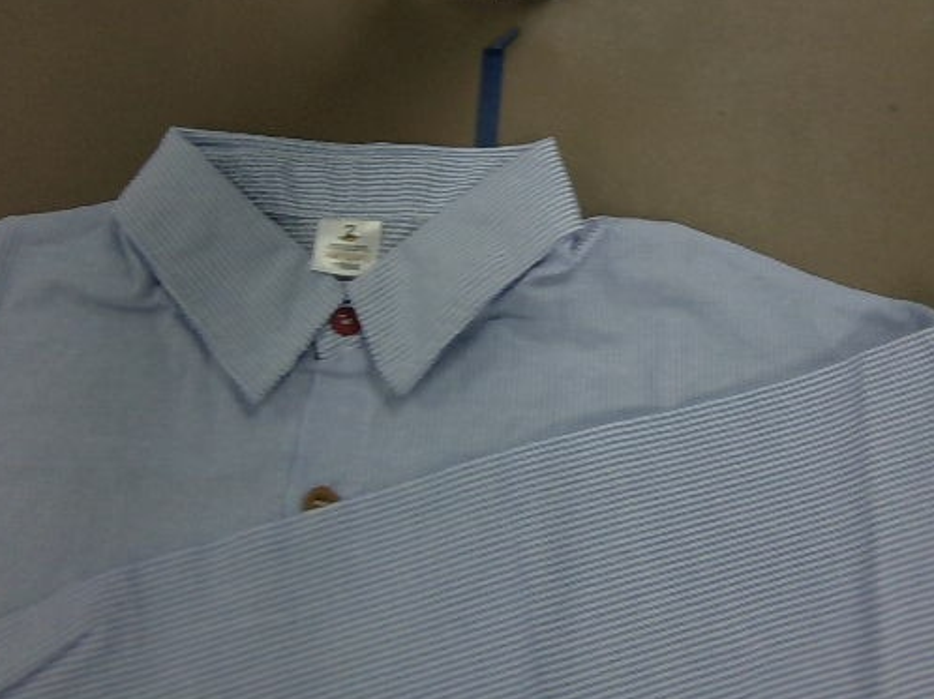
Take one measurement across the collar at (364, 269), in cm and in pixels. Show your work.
Real size ~ 14.9 cm
Opposite edges: (149, 263), (520, 275)
Size in pixels = sqrt((520 - 149)**2 + (275 - 263)**2) = 371 px
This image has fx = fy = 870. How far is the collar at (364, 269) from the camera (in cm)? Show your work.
Depth = focal length * real size / size in pixels = 870 * 14.9 / 371 = 34.9 cm
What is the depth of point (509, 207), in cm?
35.7
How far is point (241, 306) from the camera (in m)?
0.347
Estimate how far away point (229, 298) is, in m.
0.347
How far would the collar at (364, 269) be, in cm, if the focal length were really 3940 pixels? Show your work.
Depth = focal length * real size / size in pixels = 3940 * 14.9 / 371 = 158.2 cm
